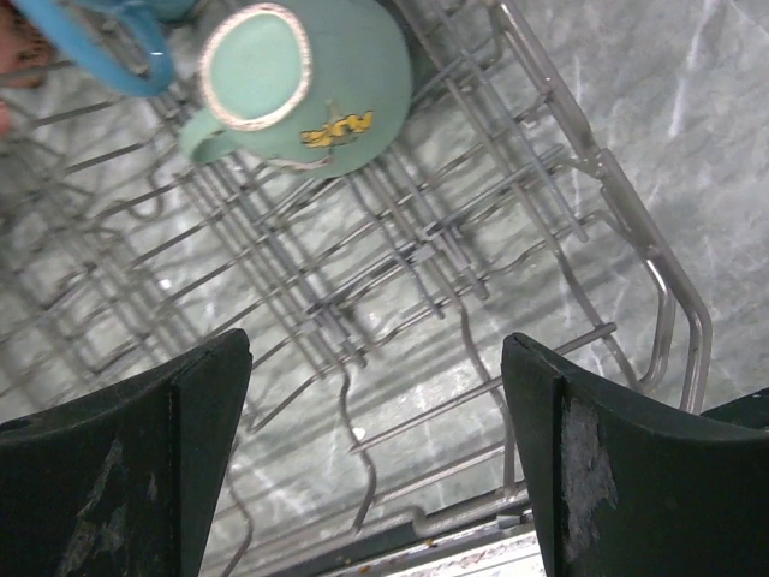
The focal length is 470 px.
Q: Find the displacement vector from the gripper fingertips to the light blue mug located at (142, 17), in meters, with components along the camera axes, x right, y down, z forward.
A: (-0.116, -0.143, 0.071)
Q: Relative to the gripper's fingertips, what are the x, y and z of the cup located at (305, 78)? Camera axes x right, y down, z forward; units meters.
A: (-0.030, -0.094, 0.025)
